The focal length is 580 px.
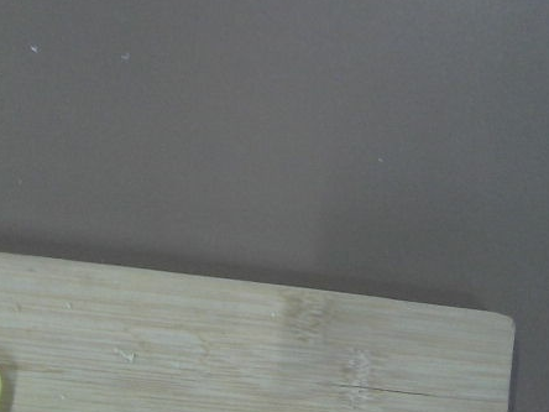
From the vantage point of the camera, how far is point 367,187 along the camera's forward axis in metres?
0.245

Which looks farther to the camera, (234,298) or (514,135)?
(514,135)

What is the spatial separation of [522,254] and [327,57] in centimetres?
12.0

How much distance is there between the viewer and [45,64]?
0.226 m

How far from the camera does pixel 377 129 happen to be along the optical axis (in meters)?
0.247

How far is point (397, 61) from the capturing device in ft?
0.821

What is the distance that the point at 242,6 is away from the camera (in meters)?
0.240

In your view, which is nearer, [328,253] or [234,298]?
[234,298]

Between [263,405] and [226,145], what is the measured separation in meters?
0.103

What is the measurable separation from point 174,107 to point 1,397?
126 millimetres

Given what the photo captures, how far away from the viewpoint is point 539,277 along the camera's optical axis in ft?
0.839

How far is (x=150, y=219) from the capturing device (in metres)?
0.229

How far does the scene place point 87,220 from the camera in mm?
225

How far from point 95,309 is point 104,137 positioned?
2.68 inches

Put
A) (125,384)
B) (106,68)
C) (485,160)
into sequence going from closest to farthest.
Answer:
1. (125,384)
2. (106,68)
3. (485,160)

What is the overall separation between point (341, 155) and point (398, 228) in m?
0.039

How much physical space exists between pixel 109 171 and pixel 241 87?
64 mm

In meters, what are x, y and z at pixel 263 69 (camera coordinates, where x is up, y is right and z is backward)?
(0.057, -0.004, -0.240)

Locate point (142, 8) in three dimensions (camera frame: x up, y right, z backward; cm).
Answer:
(8.2, -5.4, -23.4)

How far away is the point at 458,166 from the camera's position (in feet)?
0.827

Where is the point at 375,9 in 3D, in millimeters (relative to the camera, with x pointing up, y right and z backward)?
(85, 44, -250)

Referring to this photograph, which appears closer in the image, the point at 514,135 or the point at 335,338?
the point at 335,338

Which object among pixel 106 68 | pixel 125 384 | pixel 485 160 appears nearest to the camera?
pixel 125 384
